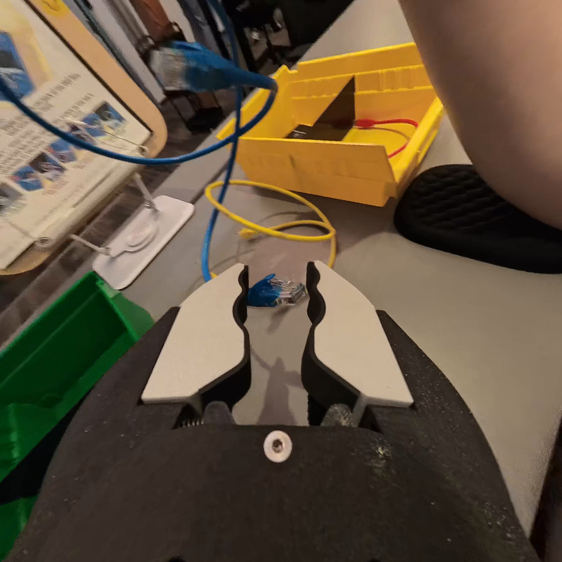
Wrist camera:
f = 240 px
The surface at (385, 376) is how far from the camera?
6.8 cm

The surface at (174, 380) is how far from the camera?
6.6 cm

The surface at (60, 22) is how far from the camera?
31.0 cm

